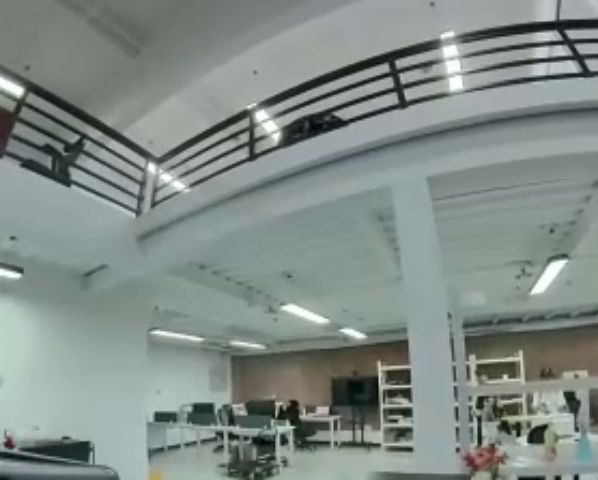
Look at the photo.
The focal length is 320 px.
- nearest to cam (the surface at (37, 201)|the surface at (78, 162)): The surface at (37, 201).
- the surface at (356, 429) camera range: 18 ft.
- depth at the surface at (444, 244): 10 ft.
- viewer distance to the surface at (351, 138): 7 ft.
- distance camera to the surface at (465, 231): 10 ft.
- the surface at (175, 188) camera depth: 11 ft.
